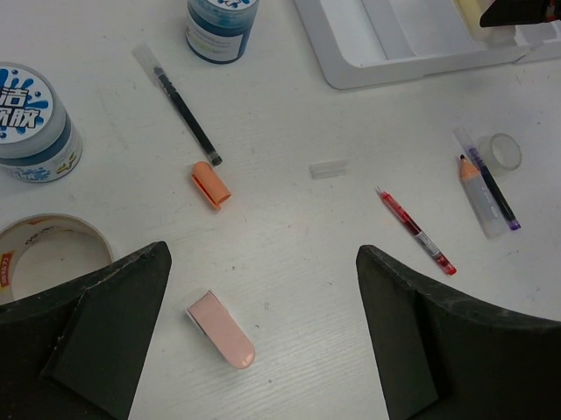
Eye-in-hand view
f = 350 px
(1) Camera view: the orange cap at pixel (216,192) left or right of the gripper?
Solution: left
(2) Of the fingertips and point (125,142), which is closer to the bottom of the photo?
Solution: the fingertips
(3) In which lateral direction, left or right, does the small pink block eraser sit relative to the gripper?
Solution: left
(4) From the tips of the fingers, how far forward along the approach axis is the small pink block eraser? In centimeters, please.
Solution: 2.5
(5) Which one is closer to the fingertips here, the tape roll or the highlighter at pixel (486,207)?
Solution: tape roll
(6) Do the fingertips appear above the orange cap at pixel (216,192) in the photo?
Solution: no
